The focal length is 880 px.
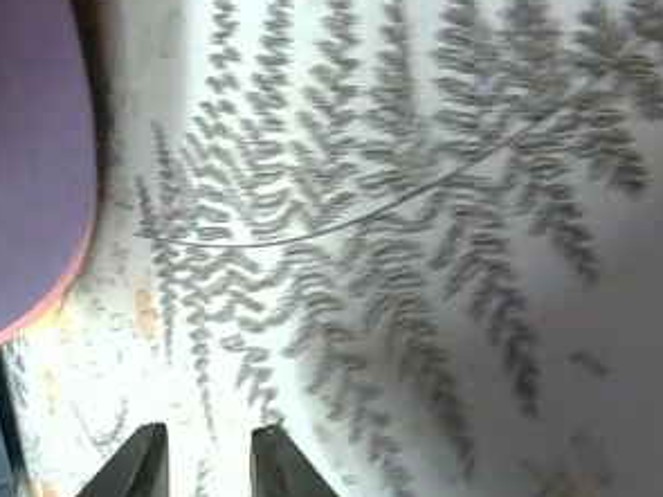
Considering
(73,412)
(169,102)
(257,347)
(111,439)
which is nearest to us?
(257,347)

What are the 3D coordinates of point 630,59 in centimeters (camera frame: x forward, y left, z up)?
(10.2, -3.2, 2.0)

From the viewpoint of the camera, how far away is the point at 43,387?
334mm

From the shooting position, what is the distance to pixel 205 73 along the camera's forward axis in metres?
0.185

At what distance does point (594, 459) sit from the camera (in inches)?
4.35

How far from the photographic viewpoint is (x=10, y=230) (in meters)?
0.215

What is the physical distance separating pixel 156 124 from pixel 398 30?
0.092 m

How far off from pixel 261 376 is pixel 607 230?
92 mm

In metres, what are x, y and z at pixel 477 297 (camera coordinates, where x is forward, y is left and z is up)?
(0.125, -0.020, -0.007)

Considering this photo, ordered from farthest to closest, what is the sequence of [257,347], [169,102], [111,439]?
[111,439]
[169,102]
[257,347]

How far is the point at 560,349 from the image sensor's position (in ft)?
0.373

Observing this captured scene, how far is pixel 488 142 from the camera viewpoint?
12.0 centimetres

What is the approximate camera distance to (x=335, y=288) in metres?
0.154

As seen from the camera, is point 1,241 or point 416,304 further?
point 1,241

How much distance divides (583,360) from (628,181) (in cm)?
2.2

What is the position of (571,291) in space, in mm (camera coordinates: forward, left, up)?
(111, -29, -5)

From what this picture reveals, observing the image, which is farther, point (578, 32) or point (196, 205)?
point (196, 205)

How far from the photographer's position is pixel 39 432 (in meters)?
0.348

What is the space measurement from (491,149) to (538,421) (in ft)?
0.118

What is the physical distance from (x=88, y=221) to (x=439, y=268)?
0.453 ft

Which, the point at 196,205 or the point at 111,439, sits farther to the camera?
the point at 111,439

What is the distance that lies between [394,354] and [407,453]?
0.053ft

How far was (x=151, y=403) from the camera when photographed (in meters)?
0.236
